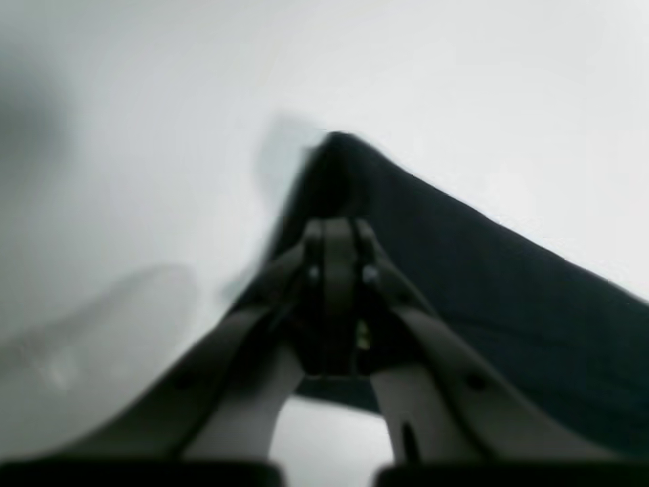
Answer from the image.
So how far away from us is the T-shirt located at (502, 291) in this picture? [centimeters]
Roughly 24.7 cm.

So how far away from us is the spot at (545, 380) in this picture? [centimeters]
Roughly 25.3 cm.

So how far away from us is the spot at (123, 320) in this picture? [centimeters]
Roughly 20.5 cm.

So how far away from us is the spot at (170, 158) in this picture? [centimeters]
Roughly 21.4 cm.

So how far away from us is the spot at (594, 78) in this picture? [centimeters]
Roughly 30.9 cm.

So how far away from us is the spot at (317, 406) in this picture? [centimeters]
Roughly 23.4 cm.

